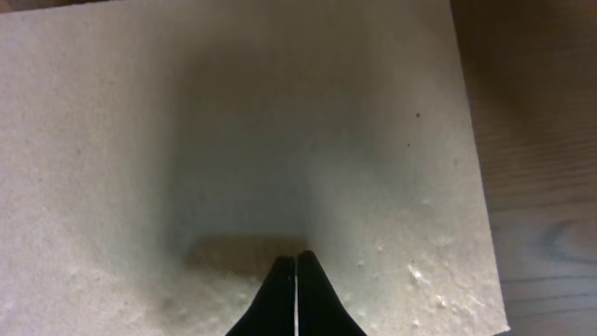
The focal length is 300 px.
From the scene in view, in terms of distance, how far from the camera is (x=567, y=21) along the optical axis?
226 millimetres

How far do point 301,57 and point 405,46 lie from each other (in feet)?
0.127

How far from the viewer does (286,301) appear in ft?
0.216

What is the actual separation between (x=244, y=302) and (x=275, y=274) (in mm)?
34

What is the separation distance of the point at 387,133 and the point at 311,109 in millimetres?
29

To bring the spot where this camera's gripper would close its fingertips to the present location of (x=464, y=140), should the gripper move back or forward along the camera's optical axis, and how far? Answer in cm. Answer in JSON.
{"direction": "forward", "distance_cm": 1.9}

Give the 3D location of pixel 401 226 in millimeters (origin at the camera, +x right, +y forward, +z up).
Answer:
(38, 110, -22)

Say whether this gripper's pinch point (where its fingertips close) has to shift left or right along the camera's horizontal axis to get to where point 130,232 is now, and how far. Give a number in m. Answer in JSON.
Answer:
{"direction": "left", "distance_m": 0.055}

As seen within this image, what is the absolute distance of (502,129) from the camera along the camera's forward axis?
9.32 inches

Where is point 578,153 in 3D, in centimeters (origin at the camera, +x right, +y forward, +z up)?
(23.6, 25.0, 1.1)

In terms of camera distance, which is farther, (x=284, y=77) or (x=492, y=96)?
(x=492, y=96)

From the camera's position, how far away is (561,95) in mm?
238

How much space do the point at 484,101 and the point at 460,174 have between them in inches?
5.99

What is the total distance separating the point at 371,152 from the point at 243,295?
0.066m

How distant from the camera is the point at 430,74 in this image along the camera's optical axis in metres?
0.112

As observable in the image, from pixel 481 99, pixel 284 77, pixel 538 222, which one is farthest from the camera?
pixel 538 222

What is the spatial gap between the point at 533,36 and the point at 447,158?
0.190 meters

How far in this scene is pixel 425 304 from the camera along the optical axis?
0.360 feet

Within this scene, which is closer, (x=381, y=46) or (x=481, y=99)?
(x=381, y=46)

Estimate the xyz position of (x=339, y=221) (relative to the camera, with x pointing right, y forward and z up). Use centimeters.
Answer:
(1.5, 10.7, -1.9)

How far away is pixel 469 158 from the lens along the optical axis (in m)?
0.114

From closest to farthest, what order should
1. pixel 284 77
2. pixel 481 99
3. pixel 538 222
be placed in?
pixel 284 77
pixel 481 99
pixel 538 222

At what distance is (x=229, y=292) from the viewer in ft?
0.333

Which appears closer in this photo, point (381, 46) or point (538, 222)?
point (381, 46)

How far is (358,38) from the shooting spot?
10.8 centimetres

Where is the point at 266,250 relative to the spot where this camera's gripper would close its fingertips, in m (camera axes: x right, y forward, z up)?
(-0.010, 0.009, 0.006)

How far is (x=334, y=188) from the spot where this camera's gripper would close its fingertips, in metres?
0.033
